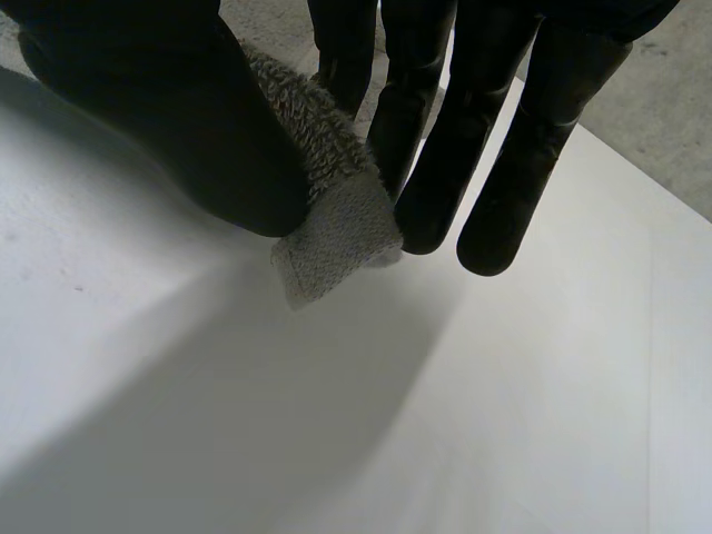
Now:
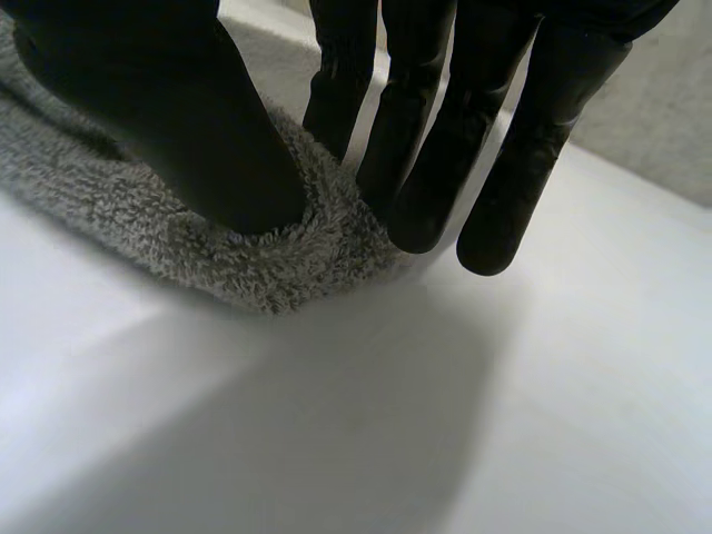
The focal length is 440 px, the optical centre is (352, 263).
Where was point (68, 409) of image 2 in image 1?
out of view
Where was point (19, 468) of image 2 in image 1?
out of view
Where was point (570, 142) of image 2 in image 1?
hidden
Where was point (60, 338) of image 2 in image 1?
out of view
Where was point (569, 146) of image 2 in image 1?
hidden
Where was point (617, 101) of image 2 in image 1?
out of view
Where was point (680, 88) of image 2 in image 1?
out of view
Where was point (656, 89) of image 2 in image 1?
out of view
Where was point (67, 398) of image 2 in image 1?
out of view
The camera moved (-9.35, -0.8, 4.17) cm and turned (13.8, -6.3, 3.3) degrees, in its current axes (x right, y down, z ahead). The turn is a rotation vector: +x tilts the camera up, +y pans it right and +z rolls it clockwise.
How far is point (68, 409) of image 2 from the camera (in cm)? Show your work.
Match in image 1: out of view, so can't triangulate
Depth ≈ 17.8 cm
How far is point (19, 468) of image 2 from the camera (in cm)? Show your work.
Match in image 1: out of view, so can't triangulate
Depth ≈ 16.2 cm
